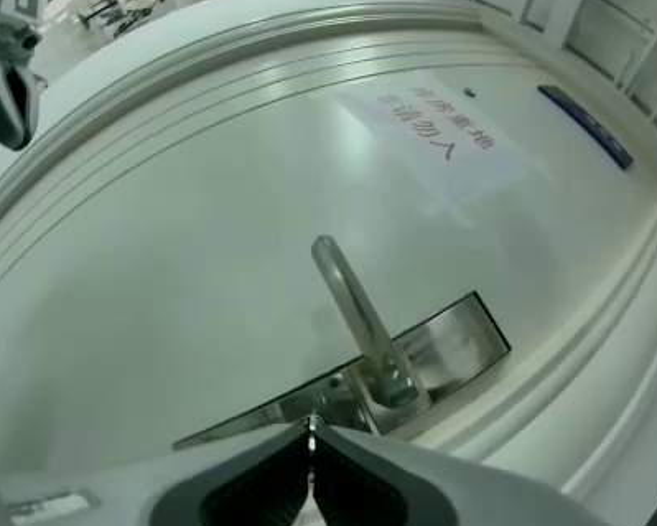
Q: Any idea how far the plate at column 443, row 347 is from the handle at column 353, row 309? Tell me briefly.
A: Looks like 10 cm.
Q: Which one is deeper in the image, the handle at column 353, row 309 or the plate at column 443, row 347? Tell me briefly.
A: the plate
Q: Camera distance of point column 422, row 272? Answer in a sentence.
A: It's roughly 24 cm from the lens.
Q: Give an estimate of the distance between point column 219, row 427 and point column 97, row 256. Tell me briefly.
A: Estimated: 30 cm.
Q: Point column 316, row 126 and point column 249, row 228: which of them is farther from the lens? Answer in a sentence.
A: Point column 316, row 126 is the more distant one.
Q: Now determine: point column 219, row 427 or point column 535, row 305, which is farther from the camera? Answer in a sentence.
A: The more distant is point column 535, row 305.
